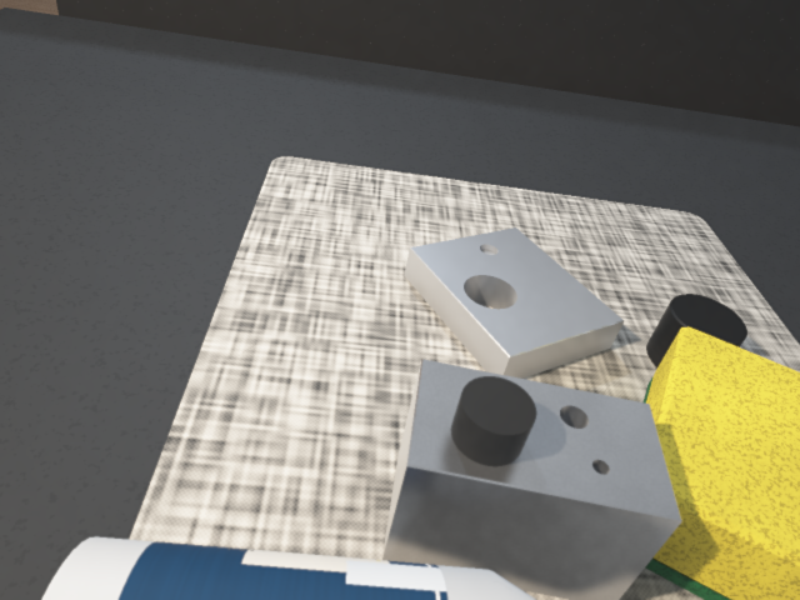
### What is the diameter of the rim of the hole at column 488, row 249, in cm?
~1.0 centimeters

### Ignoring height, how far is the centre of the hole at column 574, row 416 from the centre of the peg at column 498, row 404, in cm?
~3.2 centimeters

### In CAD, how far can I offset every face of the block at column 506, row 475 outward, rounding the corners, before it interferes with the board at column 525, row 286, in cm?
~4.9 centimeters

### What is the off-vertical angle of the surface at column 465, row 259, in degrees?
~90 deg

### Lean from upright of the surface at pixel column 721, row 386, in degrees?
~90 deg

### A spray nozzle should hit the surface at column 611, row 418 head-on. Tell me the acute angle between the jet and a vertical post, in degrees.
~0 deg

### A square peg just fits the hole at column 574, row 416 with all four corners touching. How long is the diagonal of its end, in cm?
~0.9 centimeters

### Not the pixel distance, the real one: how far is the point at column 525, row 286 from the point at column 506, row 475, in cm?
~15.0 centimeters

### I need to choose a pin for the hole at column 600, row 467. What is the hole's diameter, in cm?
~0.5 centimeters

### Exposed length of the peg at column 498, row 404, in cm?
~1.4 centimeters

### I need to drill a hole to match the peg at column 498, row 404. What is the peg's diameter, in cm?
~2.2 centimeters

